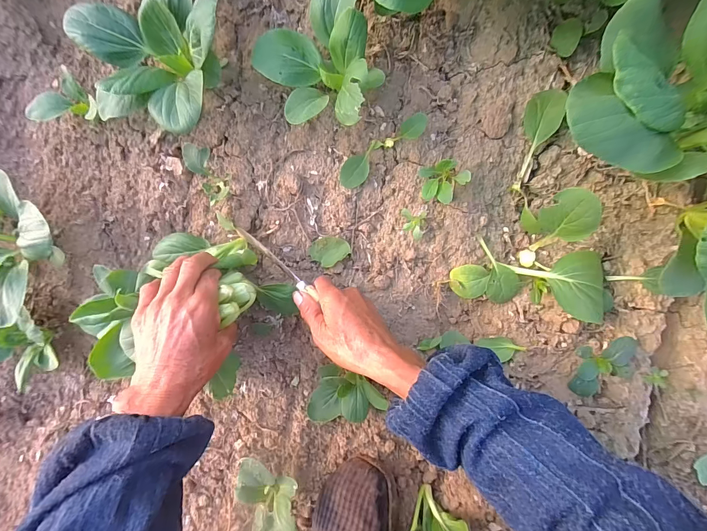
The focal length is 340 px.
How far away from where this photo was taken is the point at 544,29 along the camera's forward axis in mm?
371

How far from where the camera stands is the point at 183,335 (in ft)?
0.979

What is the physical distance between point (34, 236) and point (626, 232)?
2.132ft

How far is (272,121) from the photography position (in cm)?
41.3

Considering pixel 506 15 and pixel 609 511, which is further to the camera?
pixel 506 15

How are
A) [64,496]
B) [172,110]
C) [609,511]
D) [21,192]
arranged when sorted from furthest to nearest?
[21,192], [172,110], [64,496], [609,511]

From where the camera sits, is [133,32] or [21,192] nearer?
[133,32]

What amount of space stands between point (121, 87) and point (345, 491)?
498mm

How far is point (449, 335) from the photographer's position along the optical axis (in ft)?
1.347

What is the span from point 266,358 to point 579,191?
1.245 ft

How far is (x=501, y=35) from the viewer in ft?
1.214

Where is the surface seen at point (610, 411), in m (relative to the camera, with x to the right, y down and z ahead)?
(0.273, 0.155, 0.360)

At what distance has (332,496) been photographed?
41.9 centimetres

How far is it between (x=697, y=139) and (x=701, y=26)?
0.280 feet

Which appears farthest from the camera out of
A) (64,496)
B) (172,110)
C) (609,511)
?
(172,110)

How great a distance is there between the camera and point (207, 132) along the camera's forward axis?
423 mm

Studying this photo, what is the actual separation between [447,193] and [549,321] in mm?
183

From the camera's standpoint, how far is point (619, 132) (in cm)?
24.2

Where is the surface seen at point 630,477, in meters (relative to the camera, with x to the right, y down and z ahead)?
(0.173, 0.132, 0.212)

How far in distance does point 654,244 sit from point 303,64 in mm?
409

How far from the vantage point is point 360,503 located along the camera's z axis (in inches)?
15.80

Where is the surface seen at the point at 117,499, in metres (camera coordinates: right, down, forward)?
(-0.157, 0.156, 0.227)

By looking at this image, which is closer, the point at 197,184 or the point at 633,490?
the point at 633,490
